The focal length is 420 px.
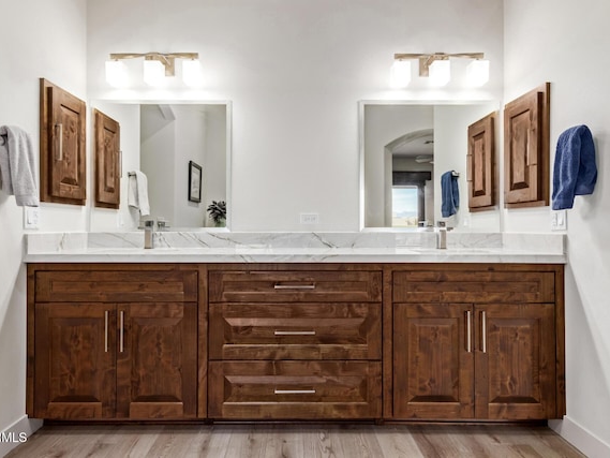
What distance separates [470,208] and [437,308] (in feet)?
2.94

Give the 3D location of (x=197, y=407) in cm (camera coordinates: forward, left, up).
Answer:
(192, 49, -81)

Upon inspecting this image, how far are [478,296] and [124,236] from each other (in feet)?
6.51

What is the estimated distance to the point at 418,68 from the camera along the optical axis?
2592mm

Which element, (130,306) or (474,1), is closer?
(130,306)

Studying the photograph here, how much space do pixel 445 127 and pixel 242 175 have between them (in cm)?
127

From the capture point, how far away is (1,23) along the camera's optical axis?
1.76m

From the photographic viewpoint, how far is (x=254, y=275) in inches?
76.7

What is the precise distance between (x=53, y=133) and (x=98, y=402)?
1.34m

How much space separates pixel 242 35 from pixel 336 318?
177cm

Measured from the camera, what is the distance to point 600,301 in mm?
1790

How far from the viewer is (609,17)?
5.69 feet

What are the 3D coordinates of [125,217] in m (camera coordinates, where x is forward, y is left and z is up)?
(2.53, 1.09, 0.07)

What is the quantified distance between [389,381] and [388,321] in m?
0.27

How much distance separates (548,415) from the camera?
77.8 inches

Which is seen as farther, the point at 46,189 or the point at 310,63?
the point at 310,63

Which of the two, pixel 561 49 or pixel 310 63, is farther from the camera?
pixel 310 63

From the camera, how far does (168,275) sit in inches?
76.1

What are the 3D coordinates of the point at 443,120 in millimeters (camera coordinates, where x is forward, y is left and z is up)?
(2604, -841, 660)

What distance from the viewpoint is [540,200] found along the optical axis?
2.20 m

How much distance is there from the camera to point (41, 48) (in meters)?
2.07
